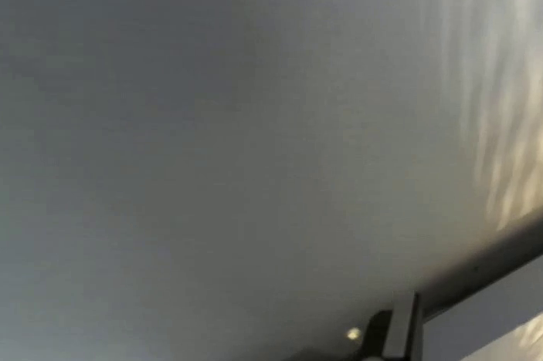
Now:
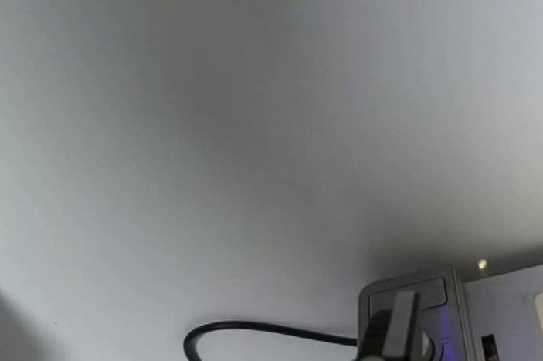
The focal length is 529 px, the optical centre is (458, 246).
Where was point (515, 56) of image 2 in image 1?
[243, 2]
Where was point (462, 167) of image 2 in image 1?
[247, 231]
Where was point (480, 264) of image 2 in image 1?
[351, 333]
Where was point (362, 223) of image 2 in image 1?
out of view
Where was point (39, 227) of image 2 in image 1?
out of view
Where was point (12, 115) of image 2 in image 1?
out of view
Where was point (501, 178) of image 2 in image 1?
[331, 221]
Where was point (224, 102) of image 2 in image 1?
out of view
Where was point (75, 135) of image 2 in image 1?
out of view
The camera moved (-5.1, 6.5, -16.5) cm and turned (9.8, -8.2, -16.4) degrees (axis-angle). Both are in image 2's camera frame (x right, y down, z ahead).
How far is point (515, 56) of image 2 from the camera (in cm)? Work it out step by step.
In image 1: (243, 2)
Lens distortion: small
Without the rotation = (243, 2) rotated by (-9.8, 8.2, 16.4) degrees = (394, 76)
Parallax in x = 394 - 515 = -121 px
Pixels from centre = 394 - 458 = -64 px
Depth = (focal length * move right - pixels from centre * move ahead) / parallax = (529 * (-5.1) - (-64) * (-16.5)) / (-121) = (-2697.9 - 1056) / (-121) = -3753.9 / (-121) = 31.0 cm
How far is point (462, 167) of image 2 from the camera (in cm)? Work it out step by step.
In image 1: (247, 231)
Lens distortion: small
Without the rotation = (247, 231) rotated by (-9.8, 8.2, 16.4) degrees = (329, 273)
Parallax in x = 329 - 462 = -133 px
Pixels from centre = 329 - 458 = -129 px
Depth = (focal length * move right - pixels from centre * move ahead) / parallax = (529 * (-5.1) - (-129) * (-16.5)) / (-133) = (-2697.9 - 2128.5) / (-133) = -4826.4 / (-133) = 36.3 cm
